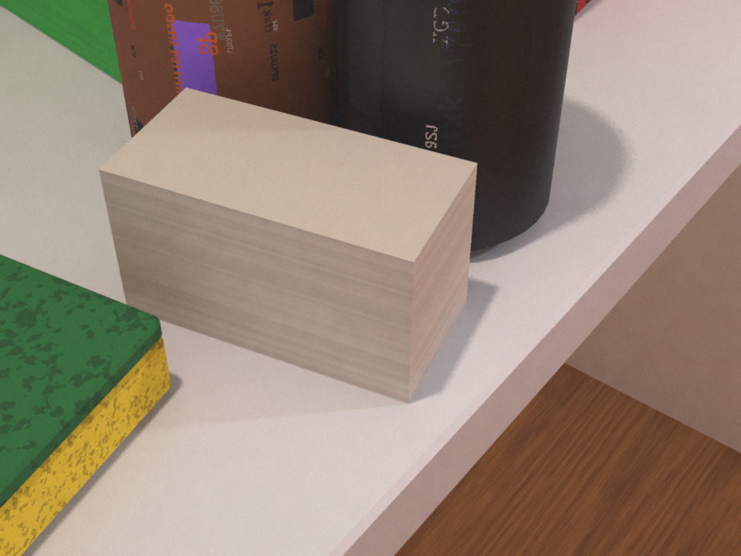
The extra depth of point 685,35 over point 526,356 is 13.1 centimetres.
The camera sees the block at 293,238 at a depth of 27.7 centimetres.
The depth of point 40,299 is 29.1 centimetres.
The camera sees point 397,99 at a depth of 30.5 centimetres.
